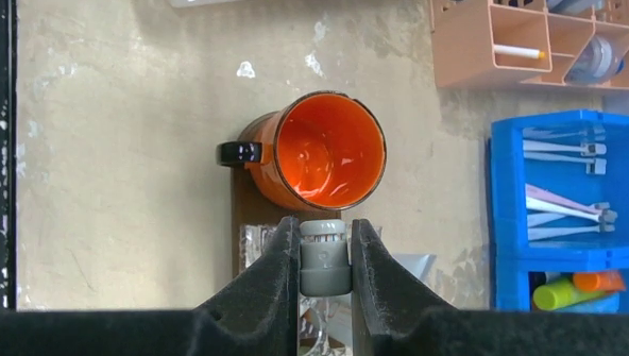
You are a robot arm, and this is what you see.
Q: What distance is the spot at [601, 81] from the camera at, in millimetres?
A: 551
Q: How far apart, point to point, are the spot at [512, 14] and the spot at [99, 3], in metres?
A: 0.389
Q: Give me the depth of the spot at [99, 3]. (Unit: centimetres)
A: 38.3
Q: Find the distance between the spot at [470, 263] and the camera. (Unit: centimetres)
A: 52.2
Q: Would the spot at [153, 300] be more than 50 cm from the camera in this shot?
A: no
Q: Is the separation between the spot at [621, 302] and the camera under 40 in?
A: yes
